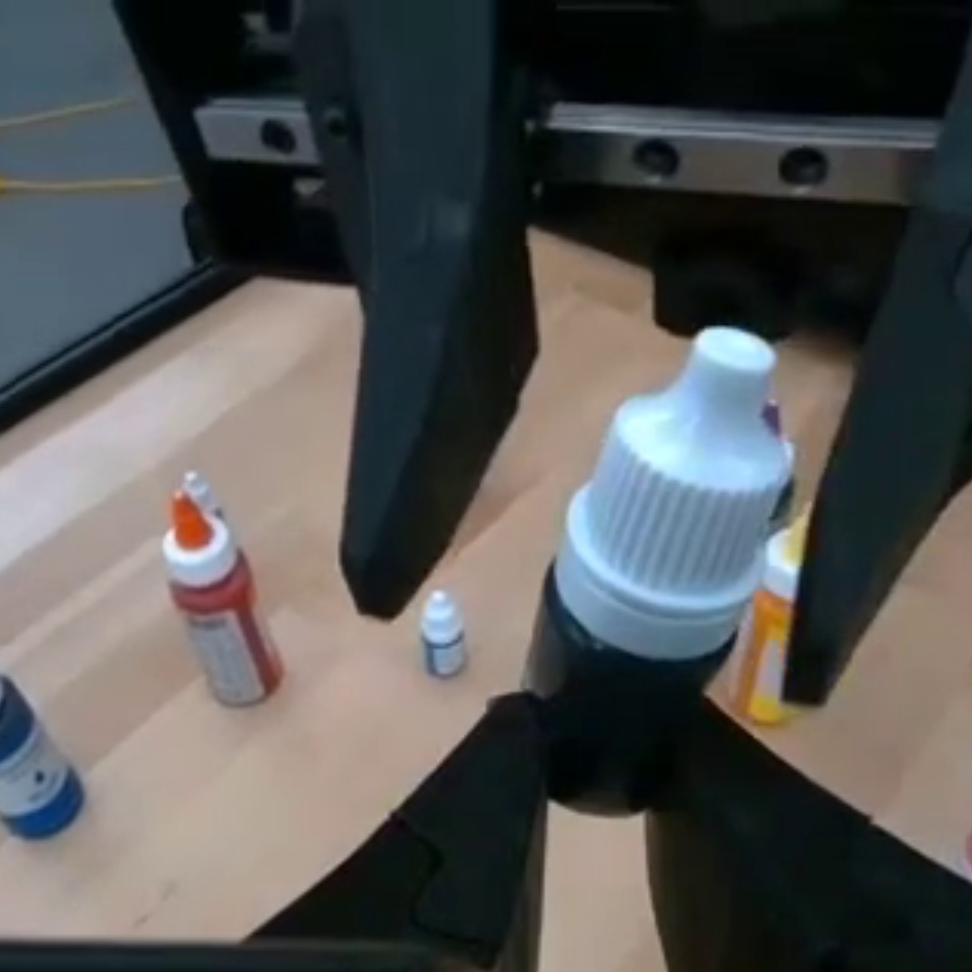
Exceeds 3 centimetres in width: the white cap @ x=675, y=505? Answer in JSON.
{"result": false}
Can u tell how long the white cap @ x=675, y=505 is
Give it in centimetres. Answer in JSON.
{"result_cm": 3}
The white cap @ x=675, y=505 is how far from the camera? Give it in centimetres. Answer in JSON.
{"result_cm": 8}
